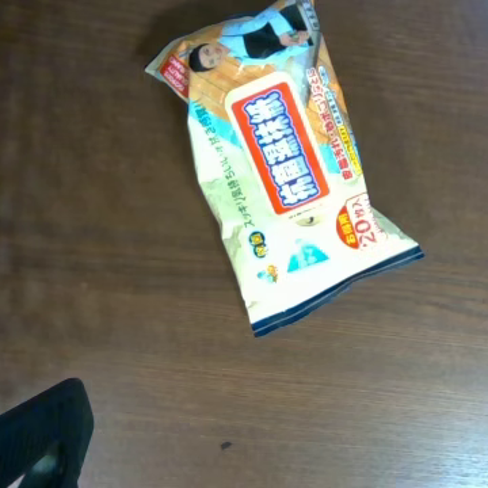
What is the depth gap between the gripper fingertips and the yellow wet-wipe pack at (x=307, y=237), along the approach direction only?
A. 37.3 centimetres
B. 21.8 centimetres
B. 21.8 centimetres
